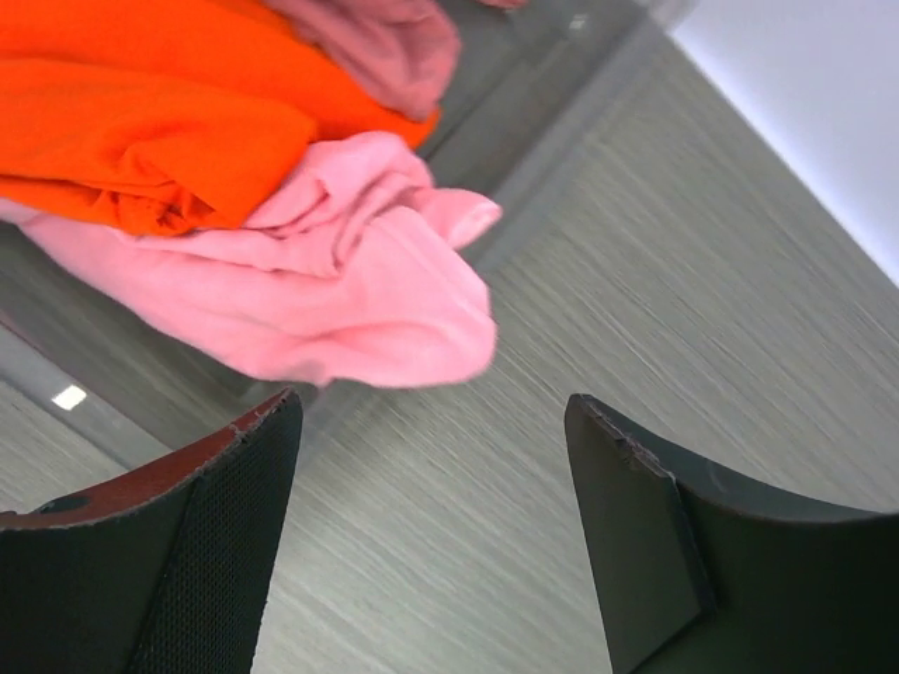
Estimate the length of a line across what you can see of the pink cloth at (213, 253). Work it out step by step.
Actual size ≈ 20.8 cm
Endpoints: (42, 248), (463, 262)
Size in the image = sqrt((463 - 42)^2 + (262 - 248)^2) = 421 px
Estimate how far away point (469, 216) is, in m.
0.261
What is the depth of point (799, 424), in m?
0.425
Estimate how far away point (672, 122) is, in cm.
41.5
